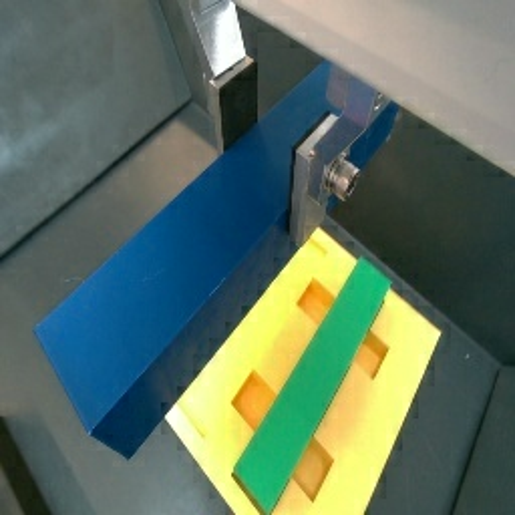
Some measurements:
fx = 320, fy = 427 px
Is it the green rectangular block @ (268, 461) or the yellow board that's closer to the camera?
green rectangular block
